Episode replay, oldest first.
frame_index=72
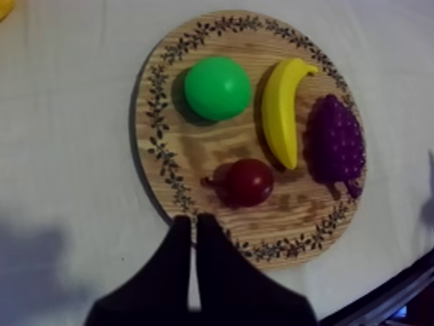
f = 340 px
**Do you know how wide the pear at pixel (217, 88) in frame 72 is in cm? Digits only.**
7.0

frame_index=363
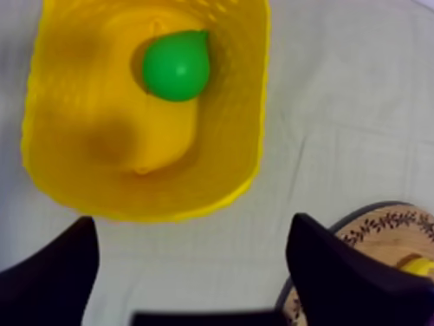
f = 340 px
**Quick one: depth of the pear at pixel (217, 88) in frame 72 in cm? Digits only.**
33.2

